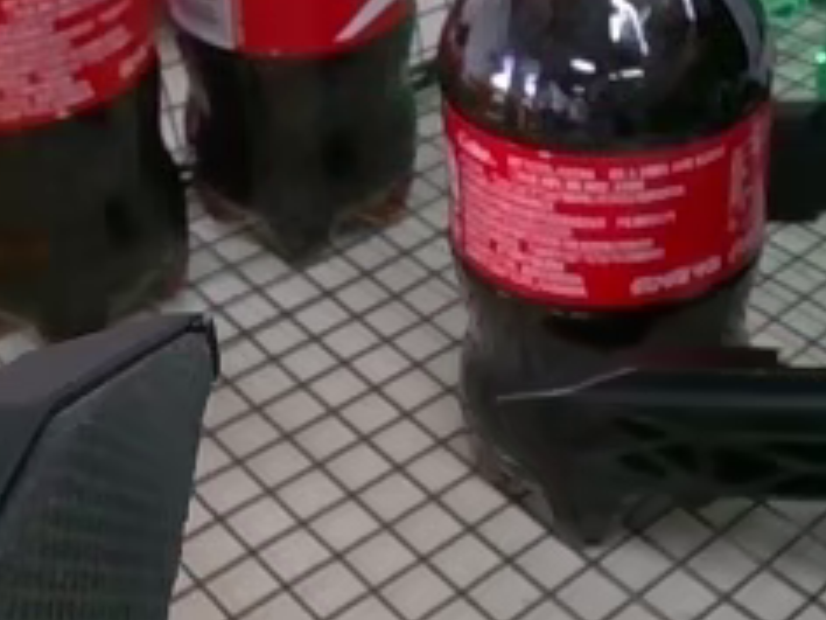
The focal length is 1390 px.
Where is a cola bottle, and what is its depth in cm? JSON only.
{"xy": [603, 57], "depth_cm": 23.4}
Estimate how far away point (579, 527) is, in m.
0.279
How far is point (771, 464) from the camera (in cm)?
25.1
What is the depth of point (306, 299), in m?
0.352
